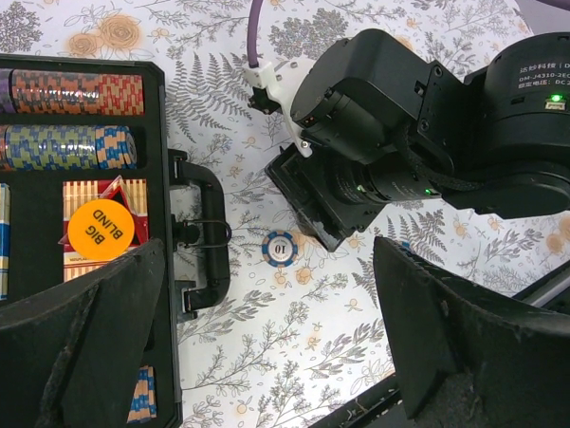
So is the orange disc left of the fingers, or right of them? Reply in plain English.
With the gripper as reference, the orange disc sits to the left.
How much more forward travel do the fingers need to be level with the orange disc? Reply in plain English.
The orange disc lies ahead of the gripper tips, along the gripper axis, by 9.2cm.
